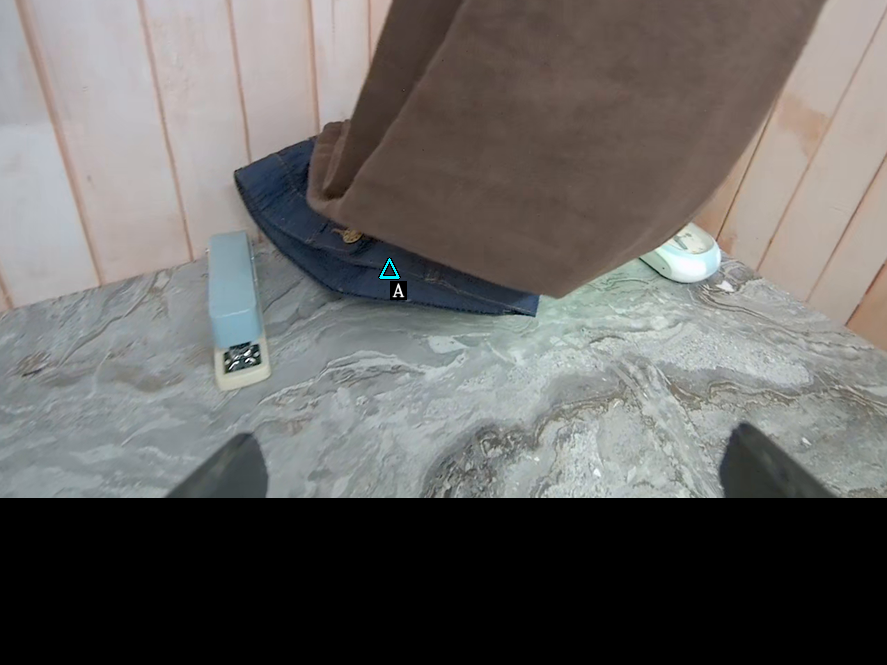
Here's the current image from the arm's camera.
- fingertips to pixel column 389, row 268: 307 mm.
